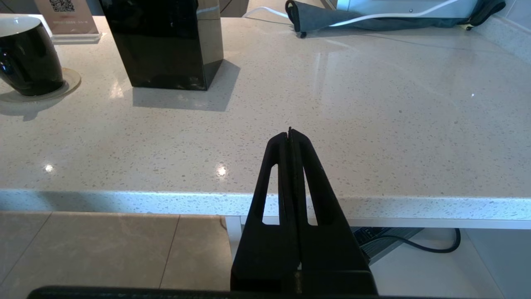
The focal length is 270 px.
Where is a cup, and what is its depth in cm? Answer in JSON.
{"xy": [28, 58], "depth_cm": 38.3}
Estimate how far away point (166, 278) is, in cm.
105.4
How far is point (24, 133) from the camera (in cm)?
36.2
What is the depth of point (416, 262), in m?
1.11
